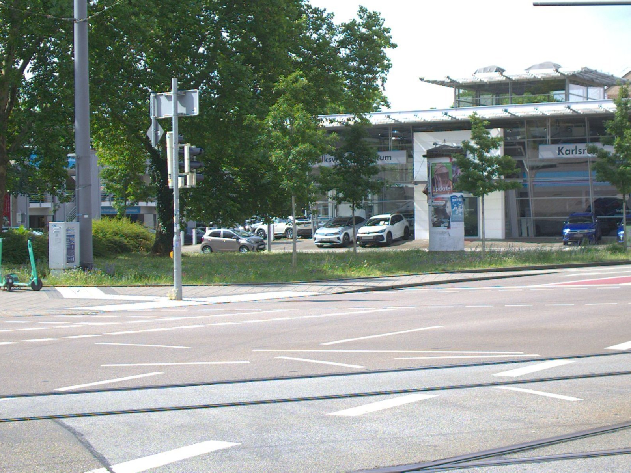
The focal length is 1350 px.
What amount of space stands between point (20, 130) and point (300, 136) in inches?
596

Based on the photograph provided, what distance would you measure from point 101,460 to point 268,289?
875 inches

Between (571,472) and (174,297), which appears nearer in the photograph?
(571,472)

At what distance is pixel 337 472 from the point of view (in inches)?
319

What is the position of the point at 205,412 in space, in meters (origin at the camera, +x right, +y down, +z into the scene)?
(-0.88, 1.40, 10.82)

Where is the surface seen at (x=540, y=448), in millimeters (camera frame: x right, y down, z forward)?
(1470, 1379, 8869)

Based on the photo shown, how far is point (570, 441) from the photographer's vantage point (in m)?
9.09

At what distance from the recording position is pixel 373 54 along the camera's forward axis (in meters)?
53.6

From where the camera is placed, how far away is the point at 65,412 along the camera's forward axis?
1086 centimetres

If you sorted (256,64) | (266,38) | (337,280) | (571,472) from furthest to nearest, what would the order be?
(256,64)
(266,38)
(337,280)
(571,472)

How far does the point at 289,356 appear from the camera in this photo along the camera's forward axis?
14.8 m

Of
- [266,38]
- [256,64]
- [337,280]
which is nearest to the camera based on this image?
[337,280]

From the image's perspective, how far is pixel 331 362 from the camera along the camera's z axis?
1413cm

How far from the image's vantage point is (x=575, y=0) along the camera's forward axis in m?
29.1

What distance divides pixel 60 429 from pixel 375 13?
157 ft

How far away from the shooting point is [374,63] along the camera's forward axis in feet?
178

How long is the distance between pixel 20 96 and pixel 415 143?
114 ft

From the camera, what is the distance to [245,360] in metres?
14.4

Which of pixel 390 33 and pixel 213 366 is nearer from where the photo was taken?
pixel 213 366

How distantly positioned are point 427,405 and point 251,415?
146 cm

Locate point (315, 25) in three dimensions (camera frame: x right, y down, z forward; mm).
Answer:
(-5, -7967, 51371)

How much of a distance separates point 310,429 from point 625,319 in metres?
10.5

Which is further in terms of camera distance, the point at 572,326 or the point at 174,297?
the point at 174,297
